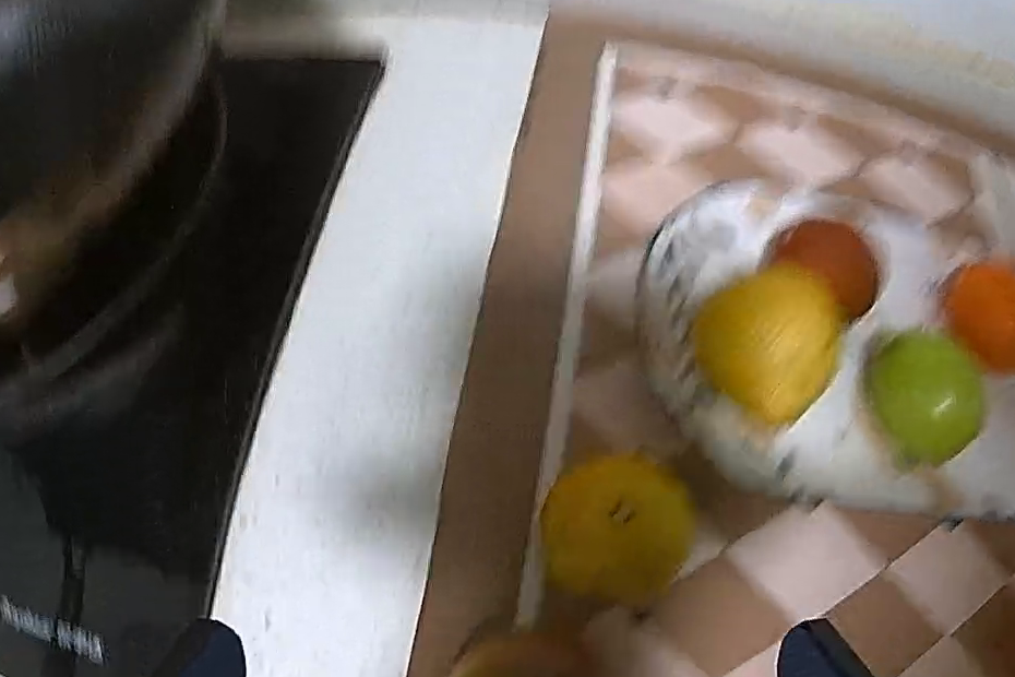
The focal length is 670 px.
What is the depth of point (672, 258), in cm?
29.9
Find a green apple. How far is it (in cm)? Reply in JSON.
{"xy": [924, 394], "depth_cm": 25.2}
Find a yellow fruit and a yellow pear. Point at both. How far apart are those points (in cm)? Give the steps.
Yellow fruit: pixel (619, 525), depth ≈ 22.6 cm
Yellow pear: pixel (772, 340), depth ≈ 24.1 cm
Offset across the image ≈ 9.2 cm
Depth offset = 24.1 − 22.6 = 1.5 cm
Straight-line distance = √(offset across the image² + depth offset²) = √(9.2² + 1.5²) = 9.3 cm
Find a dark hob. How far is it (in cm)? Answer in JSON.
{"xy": [90, 476], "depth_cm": 28.4}
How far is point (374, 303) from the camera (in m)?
0.316
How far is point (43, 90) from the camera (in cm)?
28.5
